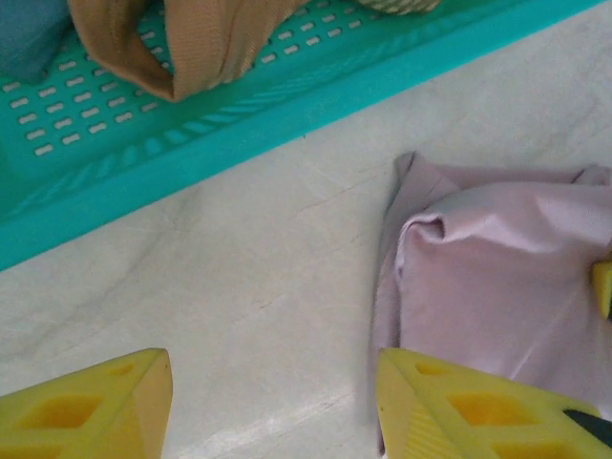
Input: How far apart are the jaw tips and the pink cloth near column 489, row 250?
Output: 244 mm.
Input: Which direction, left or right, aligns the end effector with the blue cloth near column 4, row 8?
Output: Left.
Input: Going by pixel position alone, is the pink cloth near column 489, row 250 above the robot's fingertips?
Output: Yes.
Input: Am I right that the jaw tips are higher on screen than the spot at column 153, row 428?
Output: Yes.
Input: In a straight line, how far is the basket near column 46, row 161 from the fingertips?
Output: 184 mm.
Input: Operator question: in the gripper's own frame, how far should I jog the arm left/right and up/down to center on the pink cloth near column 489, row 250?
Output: 152 mm right / 75 mm down.
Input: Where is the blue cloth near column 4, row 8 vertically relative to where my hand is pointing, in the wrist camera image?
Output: 75 mm up.
